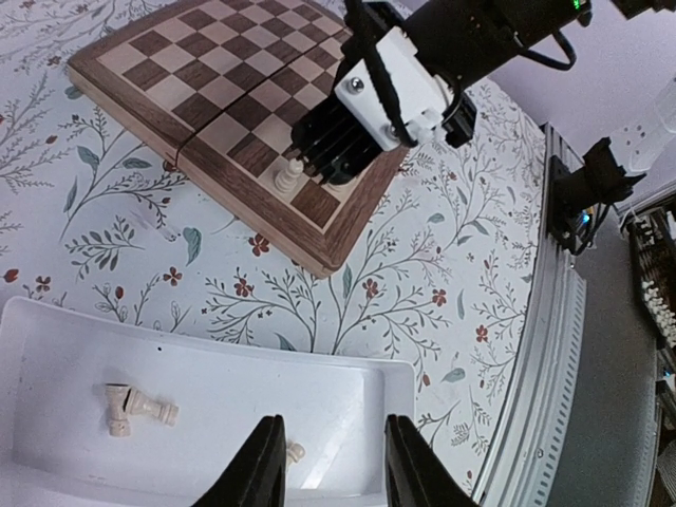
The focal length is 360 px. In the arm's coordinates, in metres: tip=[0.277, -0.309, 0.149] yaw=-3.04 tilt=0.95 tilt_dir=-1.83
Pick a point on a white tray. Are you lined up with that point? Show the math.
White tray: pixel (59, 354)
Going straight down, the gripper lands at: (240, 410)
Error right in the picture: about -0.122 m
Error up in the picture: about 0.019 m
Picture right, in the arm's axes = (cos(yaw), sin(yaw)) = (cos(-3.04), sin(-3.04)) = (-0.995, -0.101)
Picture up, in the arm's axes = (-sin(yaw), cos(yaw)) = (0.101, -0.995)
Move = error right * picture right + error up * picture up = -0.122 * (-0.995, -0.101) + 0.019 * (0.101, -0.995) = (0.123, -0.007) m
New position = tip + move = (0.277, -0.309) + (0.123, -0.007) = (0.400, -0.316) m
Distance to move = sqrt(0.123^2 + (-0.007)^2) = 0.123 m
Lined up (within 0.02 m)? 0.123 >= 0.02, so no
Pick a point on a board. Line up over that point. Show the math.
Board: pixel (209, 79)
Going straight down, the gripper lands at: (240, 410)
Error right in the picture: about -0.060 m
Error up in the picture: about 0.245 m
Picture right, in the arm's axes = (cos(yaw), sin(yaw)) = (cos(-3.04), sin(-3.04)) = (-0.995, -0.101)
Picture up, in the arm's axes = (-sin(yaw), cos(yaw)) = (0.101, -0.995)
Move = error right * picture right + error up * picture up = -0.060 * (-0.995, -0.101) + 0.245 * (0.101, -0.995) = (0.084, -0.238) m
New position = tip + move = (0.277, -0.309) + (0.084, -0.238) = (0.361, -0.547) m
Distance to move = sqrt(0.084^2 + (-0.238)^2) = 0.252 m
Lined up already (within 0.02 m)? 0.252 >= 0.02, so no
